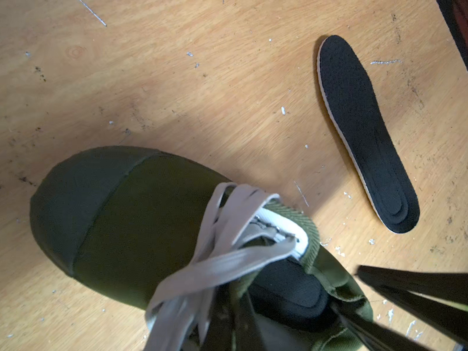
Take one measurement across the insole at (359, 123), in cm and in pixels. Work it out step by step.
Real size ≈ 24.1 cm
Edge pixels: (326, 39), (403, 232)
Size in pixels = √((403 − 326)² + (232 − 39)²) = 208 px
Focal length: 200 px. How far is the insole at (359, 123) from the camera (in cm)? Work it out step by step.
Distance = focal length × real size ÷ size in pixels = 200 × 24.1 ÷ 208 = 23.2 cm
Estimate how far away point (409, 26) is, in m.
0.297
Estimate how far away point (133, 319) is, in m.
0.156
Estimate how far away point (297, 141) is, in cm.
21.7
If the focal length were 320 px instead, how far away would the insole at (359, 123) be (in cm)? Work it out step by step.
Distance = focal length × real size ÷ size in pixels = 320 × 24.1 ÷ 208 = 37.1 cm
